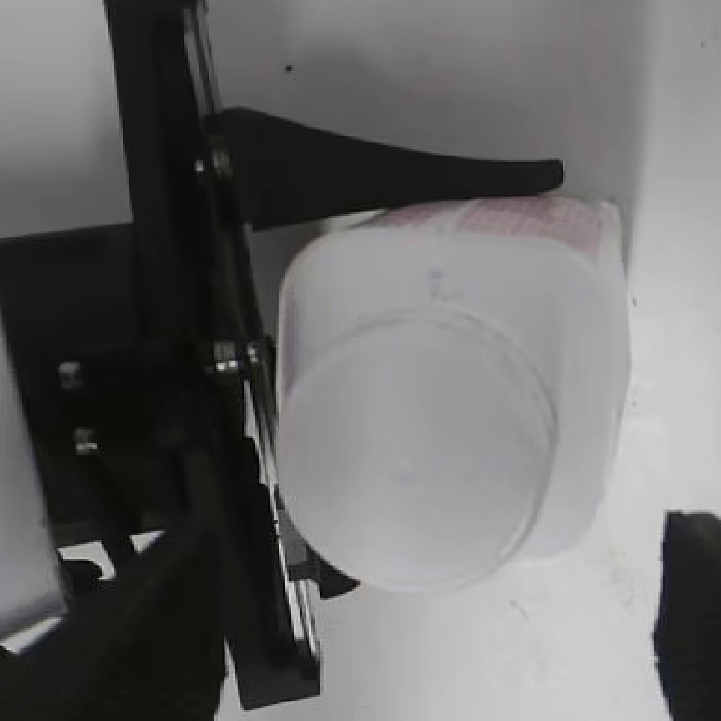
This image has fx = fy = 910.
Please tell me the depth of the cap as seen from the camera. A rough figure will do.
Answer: 122 millimeters
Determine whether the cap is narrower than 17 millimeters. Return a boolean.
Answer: false
